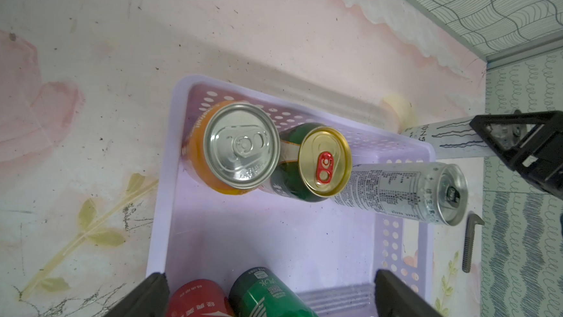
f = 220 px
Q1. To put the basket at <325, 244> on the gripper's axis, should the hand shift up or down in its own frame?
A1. down

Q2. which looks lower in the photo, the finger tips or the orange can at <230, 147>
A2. the finger tips

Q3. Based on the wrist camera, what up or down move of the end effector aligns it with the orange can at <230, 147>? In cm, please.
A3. 3.0 up

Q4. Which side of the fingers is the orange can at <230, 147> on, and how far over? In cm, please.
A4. 2.7 to the left

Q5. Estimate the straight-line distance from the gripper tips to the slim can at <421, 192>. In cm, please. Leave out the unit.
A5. 17.8

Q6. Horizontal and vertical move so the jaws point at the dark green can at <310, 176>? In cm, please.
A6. 3.1 to the right, 0.0 up

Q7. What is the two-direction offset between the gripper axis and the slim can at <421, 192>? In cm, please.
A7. 14.1 to the right, 2.7 down

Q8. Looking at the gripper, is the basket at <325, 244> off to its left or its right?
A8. right

